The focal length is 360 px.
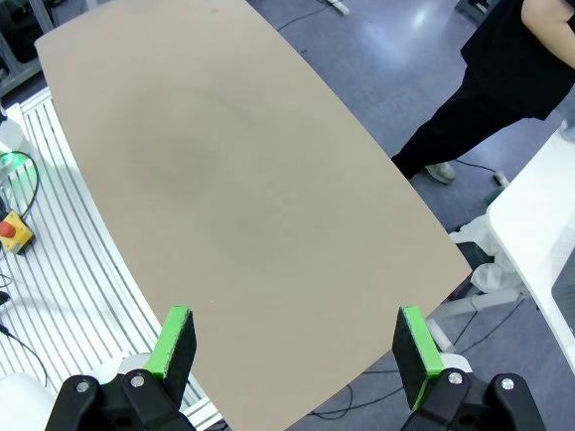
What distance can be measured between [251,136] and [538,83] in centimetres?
83.5

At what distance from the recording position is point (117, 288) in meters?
0.75

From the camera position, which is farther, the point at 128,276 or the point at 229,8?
the point at 229,8

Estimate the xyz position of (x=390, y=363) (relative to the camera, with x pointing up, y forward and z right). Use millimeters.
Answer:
(-678, 1507, 475)

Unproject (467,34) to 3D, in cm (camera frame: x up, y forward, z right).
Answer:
(147.6, 241.0, 146.2)

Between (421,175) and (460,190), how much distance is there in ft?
0.83

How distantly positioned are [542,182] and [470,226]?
49.3 centimetres

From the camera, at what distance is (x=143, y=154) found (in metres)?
0.72

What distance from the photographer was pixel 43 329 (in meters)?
0.68

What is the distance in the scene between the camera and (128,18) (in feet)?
2.79

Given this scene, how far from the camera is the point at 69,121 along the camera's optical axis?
0.72 meters

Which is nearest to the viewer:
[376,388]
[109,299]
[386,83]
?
[109,299]

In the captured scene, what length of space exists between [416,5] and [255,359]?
2.89 meters

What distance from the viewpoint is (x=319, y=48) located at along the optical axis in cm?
206.8

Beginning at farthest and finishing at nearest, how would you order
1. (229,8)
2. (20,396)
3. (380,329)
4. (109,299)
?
(229,8) > (109,299) > (380,329) > (20,396)

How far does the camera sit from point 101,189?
0.68 meters

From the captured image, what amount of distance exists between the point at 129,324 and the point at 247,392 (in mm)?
323

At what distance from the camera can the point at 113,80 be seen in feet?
2.53

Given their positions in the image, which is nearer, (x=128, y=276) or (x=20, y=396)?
(x=20, y=396)

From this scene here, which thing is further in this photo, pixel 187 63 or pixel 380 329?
pixel 187 63

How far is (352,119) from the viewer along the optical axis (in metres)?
0.82

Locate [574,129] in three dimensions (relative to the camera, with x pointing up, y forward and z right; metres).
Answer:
(0.292, 0.906, 0.964)

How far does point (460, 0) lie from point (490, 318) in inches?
100.09
